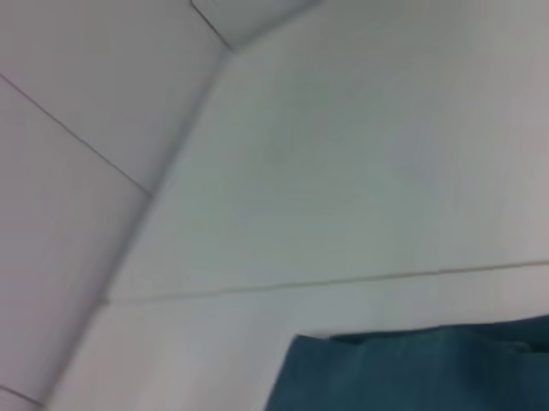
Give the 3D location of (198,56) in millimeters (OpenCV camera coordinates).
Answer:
(-164, -307, 1059)

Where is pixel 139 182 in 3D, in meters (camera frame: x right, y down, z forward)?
(-0.255, -0.046, 0.948)

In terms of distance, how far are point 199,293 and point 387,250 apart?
27.3 centimetres

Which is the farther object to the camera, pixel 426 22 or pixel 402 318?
pixel 426 22

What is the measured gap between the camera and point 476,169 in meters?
0.48

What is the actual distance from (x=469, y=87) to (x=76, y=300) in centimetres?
66.9

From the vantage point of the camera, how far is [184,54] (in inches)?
40.68

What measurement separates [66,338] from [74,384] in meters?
0.12

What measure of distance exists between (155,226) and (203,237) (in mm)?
165

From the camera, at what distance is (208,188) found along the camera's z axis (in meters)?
0.82

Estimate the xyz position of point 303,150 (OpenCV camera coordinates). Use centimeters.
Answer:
(3.2, -7.8, 69.8)

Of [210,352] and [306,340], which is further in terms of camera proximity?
[210,352]

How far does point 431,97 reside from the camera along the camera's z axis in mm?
584

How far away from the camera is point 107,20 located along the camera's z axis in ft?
2.99

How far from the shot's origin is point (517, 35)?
0.55 metres

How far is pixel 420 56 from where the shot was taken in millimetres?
651

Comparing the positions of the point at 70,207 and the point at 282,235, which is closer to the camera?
the point at 282,235

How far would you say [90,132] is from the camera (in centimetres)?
88.4

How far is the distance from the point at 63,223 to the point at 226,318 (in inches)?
15.68

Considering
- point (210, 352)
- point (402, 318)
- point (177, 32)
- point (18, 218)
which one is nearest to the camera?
point (402, 318)

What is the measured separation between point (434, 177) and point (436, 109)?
0.336 ft

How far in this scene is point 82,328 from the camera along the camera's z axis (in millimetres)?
844

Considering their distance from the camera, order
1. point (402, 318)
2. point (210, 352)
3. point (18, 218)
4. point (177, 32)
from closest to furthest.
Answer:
point (402, 318) < point (210, 352) < point (18, 218) < point (177, 32)
